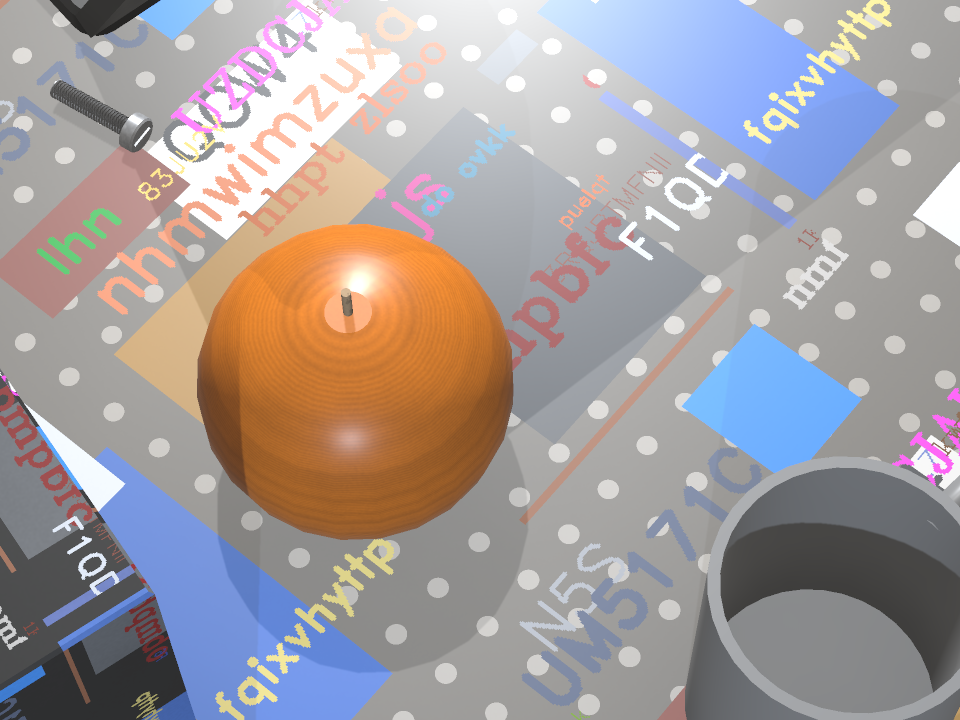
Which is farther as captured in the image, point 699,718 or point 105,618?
point 699,718

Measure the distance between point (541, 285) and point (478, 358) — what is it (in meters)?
0.09

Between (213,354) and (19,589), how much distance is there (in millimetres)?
188

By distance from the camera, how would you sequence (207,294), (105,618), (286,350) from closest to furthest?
(105,618) → (286,350) → (207,294)

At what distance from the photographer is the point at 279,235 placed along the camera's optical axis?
731 millimetres

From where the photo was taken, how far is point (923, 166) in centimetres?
74.0

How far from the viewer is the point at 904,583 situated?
648 mm

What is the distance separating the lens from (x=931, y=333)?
71.4 cm

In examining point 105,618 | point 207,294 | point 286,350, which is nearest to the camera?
point 105,618

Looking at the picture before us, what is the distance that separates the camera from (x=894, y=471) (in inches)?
23.80

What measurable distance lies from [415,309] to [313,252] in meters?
0.03

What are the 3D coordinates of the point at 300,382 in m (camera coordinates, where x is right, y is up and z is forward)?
(-0.045, -0.006, 0.627)

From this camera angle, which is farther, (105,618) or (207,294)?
(207,294)

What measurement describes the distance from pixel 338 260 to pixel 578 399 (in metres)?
0.10

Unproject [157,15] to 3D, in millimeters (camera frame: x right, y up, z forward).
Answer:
(-98, 105, 767)

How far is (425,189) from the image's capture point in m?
0.74

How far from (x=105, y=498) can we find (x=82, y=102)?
4.95 inches

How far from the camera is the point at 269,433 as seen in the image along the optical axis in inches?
24.85

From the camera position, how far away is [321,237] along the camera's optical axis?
650mm

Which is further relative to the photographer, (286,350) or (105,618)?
(286,350)

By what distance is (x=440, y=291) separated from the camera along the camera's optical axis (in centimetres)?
64.1

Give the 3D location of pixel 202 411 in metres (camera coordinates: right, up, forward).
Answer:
(-0.072, -0.013, 0.654)

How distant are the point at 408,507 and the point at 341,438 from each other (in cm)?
2.9
